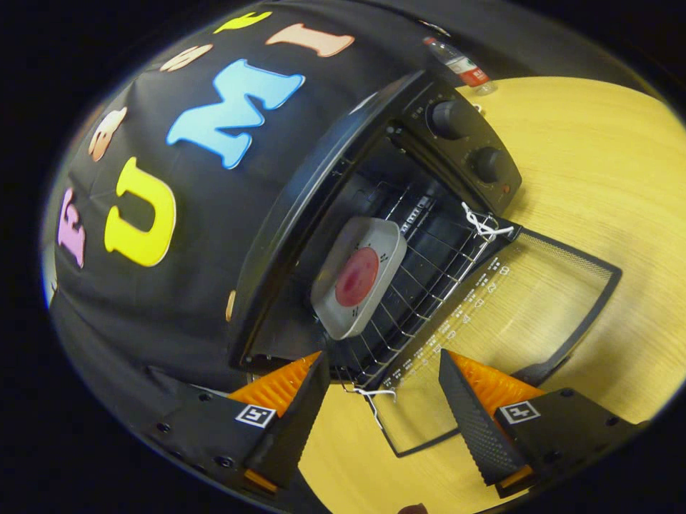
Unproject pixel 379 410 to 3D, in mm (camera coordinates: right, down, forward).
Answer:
(33, 212, 224)

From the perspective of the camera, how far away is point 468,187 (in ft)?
0.542

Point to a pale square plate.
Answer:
(381,239)

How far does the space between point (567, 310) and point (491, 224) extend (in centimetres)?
10.9

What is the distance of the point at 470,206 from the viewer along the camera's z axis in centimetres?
17.8

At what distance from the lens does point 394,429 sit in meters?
0.191

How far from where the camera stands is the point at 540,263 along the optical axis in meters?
0.154

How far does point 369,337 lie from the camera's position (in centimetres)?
23.8

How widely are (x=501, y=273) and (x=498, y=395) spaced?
0.501 ft

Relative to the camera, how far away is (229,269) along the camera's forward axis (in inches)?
25.36

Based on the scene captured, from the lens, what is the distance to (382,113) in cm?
12.3

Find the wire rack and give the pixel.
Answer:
(424, 278)

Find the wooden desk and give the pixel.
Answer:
(624, 214)

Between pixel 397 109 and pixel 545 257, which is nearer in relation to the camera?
pixel 397 109

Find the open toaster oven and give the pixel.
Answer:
(381, 207)

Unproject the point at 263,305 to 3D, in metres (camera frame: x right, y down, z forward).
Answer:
(-0.057, 0.038, 0.154)

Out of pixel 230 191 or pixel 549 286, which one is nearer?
pixel 549 286

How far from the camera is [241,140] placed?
0.520 m

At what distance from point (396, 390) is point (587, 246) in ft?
0.864

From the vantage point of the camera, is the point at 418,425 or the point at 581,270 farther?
the point at 418,425

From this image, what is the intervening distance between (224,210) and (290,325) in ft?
1.574
